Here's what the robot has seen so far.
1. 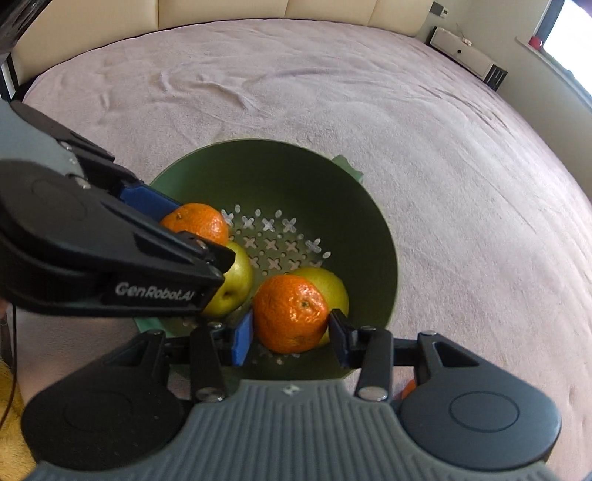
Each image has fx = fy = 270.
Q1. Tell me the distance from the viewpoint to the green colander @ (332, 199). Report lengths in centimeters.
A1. That's 24.2 cm.

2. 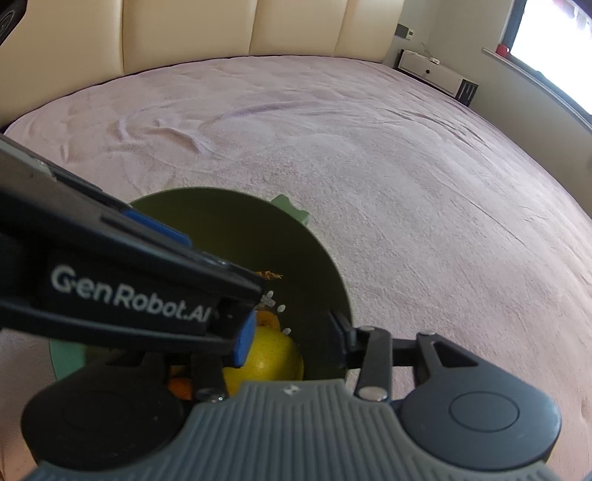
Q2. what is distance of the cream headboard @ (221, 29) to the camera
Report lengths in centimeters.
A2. Depth: 68.8 cm.

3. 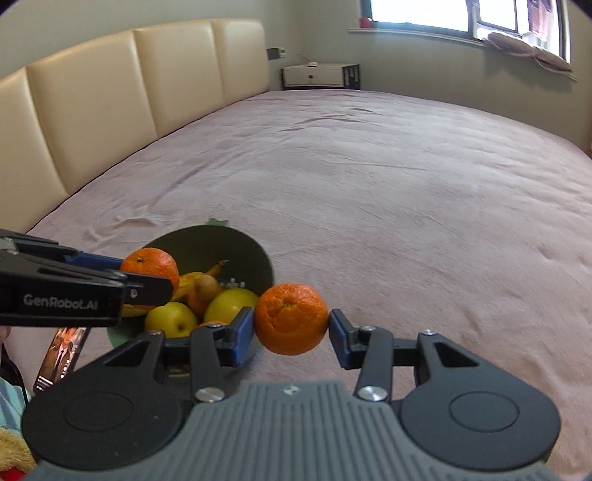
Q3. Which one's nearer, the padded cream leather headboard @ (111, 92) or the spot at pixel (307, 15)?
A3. The nearer one is the padded cream leather headboard @ (111, 92).

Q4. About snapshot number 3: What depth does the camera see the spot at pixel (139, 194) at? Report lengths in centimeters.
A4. Roughly 62.9 cm.

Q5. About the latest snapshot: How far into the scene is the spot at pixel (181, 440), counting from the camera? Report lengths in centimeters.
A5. 4.1 cm, roughly.

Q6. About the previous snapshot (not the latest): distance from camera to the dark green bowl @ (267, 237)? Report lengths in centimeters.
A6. Close to 21.5 cm.

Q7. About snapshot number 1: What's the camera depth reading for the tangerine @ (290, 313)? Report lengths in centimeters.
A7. About 13.1 cm from the camera.

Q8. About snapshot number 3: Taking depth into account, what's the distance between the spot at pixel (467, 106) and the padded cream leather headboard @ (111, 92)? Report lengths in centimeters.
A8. approx 223.1 cm

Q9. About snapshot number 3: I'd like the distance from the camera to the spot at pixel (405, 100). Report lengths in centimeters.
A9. Approximately 113.8 cm.

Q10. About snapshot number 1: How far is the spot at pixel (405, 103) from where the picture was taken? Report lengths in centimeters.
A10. Approximately 51.8 cm.

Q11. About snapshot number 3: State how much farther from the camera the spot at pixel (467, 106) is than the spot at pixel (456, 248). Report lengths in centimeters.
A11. 121.9 cm farther.

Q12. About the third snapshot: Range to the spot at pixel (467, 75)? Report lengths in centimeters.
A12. Looks like 144.1 cm.

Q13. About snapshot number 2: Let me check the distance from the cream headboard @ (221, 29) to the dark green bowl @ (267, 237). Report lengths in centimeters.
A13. Looks like 89.4 cm.

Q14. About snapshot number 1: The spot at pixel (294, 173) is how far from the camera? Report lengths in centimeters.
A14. Its depth is about 24.3 cm.

